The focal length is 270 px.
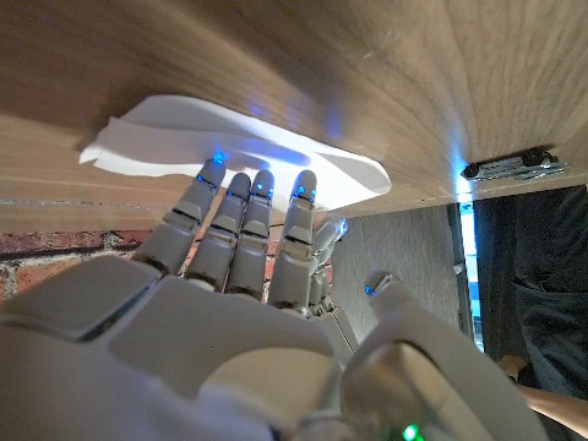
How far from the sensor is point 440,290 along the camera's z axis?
5.977 ft

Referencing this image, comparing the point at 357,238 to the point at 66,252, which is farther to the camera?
the point at 357,238

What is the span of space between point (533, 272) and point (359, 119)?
1.269m

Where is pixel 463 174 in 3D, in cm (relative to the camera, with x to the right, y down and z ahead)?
(17.0, -4.2, 28.7)

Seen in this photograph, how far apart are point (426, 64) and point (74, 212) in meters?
0.350

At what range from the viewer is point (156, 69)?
8.3 cm

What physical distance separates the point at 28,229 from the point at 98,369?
45.9cm

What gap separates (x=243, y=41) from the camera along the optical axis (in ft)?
0.252

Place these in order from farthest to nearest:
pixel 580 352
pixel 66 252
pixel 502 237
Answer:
pixel 502 237 → pixel 580 352 → pixel 66 252

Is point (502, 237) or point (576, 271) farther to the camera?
point (502, 237)

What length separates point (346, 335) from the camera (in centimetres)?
30.3

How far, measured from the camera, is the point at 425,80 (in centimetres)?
11.1

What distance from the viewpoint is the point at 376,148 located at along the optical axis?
0.633ft

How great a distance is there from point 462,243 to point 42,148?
6.685 feet

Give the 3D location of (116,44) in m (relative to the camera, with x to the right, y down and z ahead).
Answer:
(-0.048, -0.043, 0.071)

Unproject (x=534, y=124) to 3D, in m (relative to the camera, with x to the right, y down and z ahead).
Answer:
(0.149, -0.055, 0.181)

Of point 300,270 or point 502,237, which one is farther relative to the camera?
point 502,237

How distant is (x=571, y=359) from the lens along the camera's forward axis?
95.5 cm

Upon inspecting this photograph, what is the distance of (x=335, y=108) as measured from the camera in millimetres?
125

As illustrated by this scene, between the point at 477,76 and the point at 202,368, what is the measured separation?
13.5 centimetres

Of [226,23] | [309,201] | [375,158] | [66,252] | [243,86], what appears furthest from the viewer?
[66,252]

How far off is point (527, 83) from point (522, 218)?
1.268 m

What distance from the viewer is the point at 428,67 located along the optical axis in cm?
10.3
